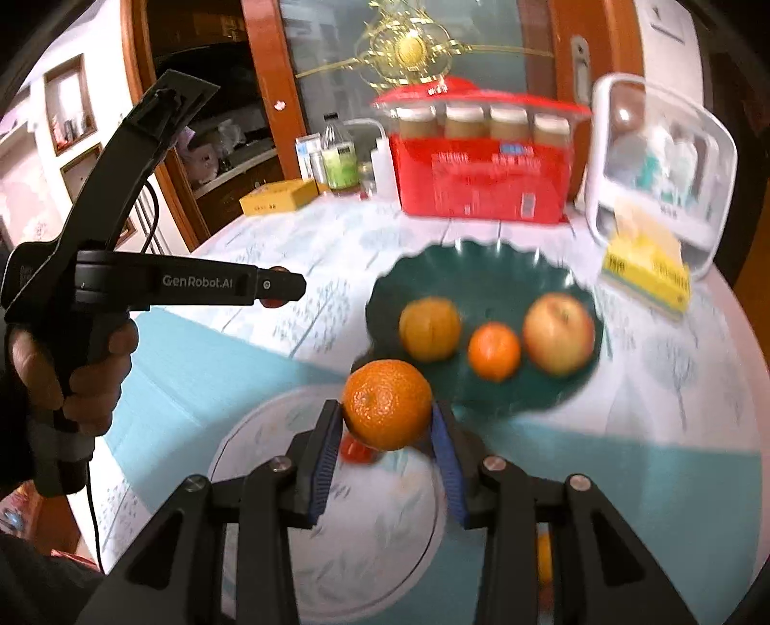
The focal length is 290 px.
Operator: will need to grip the small orange at (386, 398), how wide is it
Use centimetres.
Robot: I'd say 3.8 centimeters.
Operator: Which one is more distant from the lens: the small orange at (386, 398) or the apple?
Robot: The apple is further away.
Operator: What's the depth to the plate at (493, 283)? Use centimetres.
Robot: That's 32.5 centimeters.
